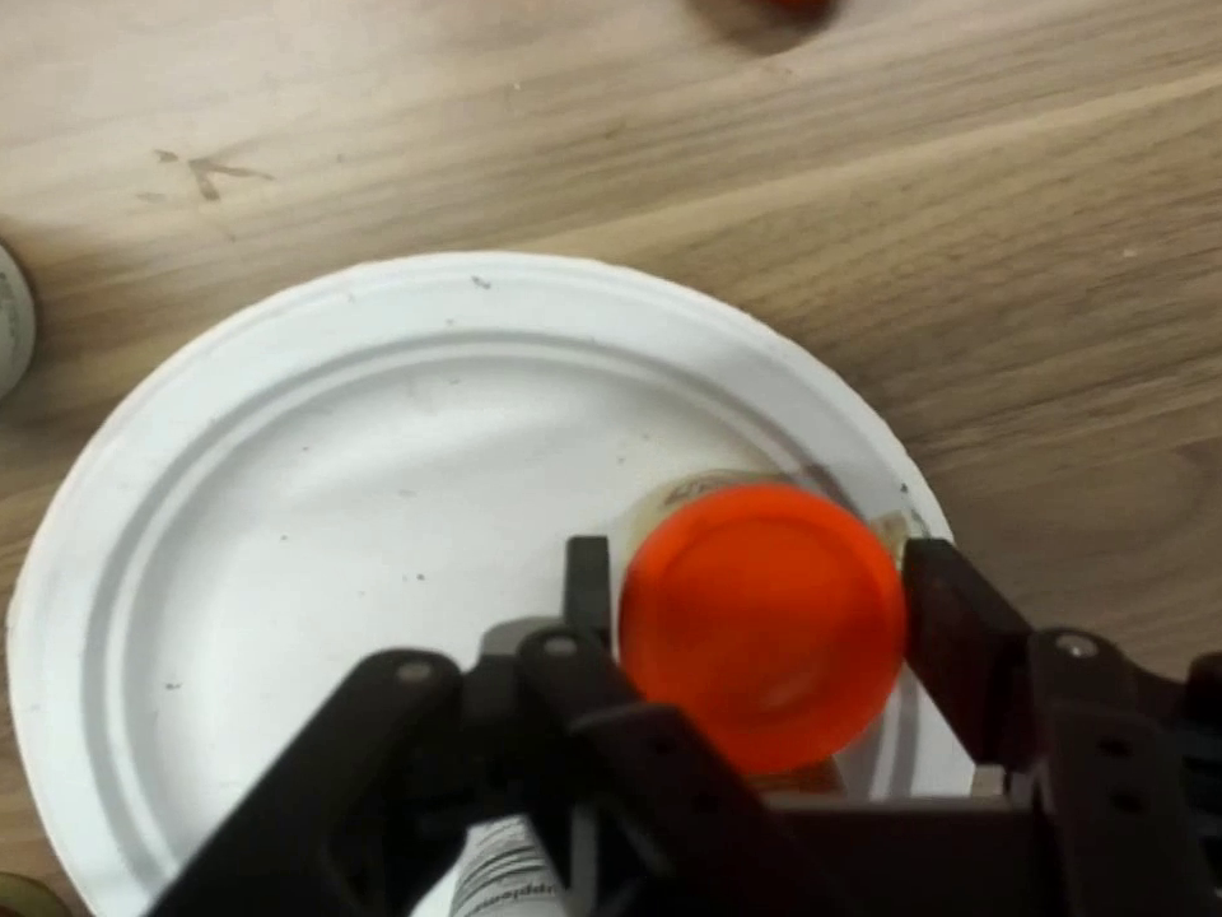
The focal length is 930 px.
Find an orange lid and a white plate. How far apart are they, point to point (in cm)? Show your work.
Orange lid: pixel (764, 619), depth ≈ 16.6 cm
White plate: pixel (327, 494), depth ≈ 21.3 cm
Difference in the image plane ≈ 9.3 cm
Depth difference = 21.3 - 16.6 = 4.7 cm
Total distance = sqrt(difference in the image plane^2 + depth difference^2) = sqrt(9.3^2 + 4.7^2) = 10.4 cm
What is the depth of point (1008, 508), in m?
0.218
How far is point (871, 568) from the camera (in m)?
0.165
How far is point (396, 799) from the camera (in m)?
0.100
